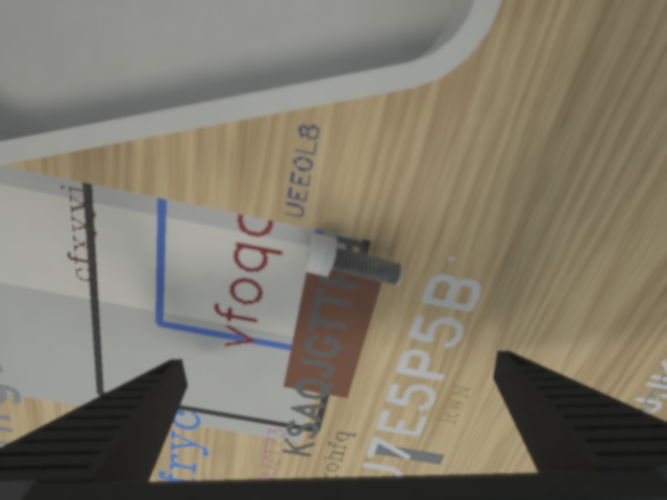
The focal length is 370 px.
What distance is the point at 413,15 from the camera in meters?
0.093

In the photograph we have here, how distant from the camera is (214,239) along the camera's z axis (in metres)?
0.122

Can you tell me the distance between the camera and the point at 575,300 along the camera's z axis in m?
0.128

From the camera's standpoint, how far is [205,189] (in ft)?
0.378

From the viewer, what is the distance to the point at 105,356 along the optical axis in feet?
0.469

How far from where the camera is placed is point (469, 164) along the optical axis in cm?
11.0

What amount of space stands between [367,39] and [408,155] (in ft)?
0.108

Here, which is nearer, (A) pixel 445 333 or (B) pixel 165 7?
(B) pixel 165 7

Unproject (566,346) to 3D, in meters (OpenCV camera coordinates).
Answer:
(0.086, 0.035, 0.136)

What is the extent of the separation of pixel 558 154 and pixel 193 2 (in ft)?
0.355

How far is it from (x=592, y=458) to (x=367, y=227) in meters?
0.079

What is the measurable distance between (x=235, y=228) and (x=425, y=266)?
6.4cm

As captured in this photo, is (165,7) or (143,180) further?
(143,180)

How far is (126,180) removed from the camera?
0.115 m

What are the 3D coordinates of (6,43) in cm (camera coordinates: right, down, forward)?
(-8.6, -5.5, 9.8)

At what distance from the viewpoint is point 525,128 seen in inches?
4.17

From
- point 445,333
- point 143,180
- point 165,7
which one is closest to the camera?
point 165,7
